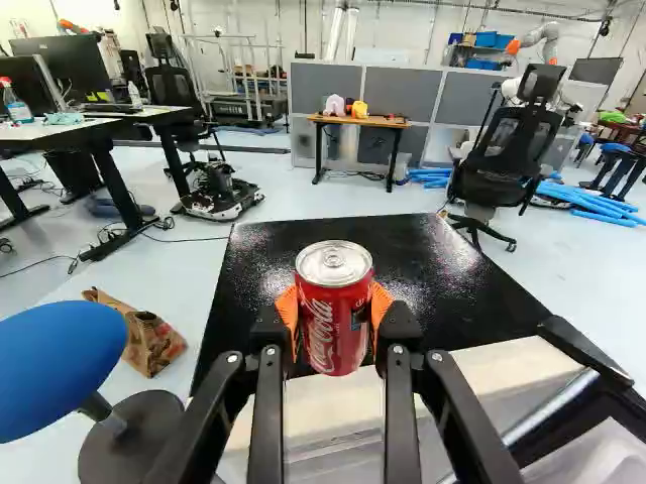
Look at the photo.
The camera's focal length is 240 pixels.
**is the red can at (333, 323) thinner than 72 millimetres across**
Yes.

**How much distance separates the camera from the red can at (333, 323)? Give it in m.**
0.167 metres.

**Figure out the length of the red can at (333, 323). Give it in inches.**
4.3 inches end to end.

